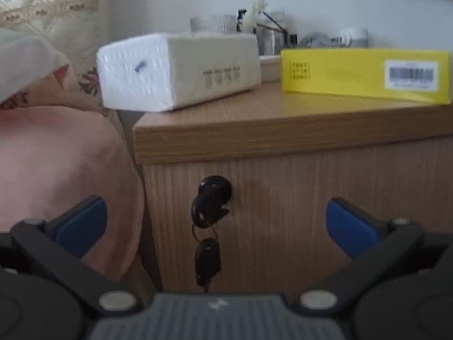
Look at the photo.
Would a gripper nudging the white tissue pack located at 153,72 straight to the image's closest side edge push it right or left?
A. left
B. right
A
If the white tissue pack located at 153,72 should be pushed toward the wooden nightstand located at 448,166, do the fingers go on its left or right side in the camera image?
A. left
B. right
A
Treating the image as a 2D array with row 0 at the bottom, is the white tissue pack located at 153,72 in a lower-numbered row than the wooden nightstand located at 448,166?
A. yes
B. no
B
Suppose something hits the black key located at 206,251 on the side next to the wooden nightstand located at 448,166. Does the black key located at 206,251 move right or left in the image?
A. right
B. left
B
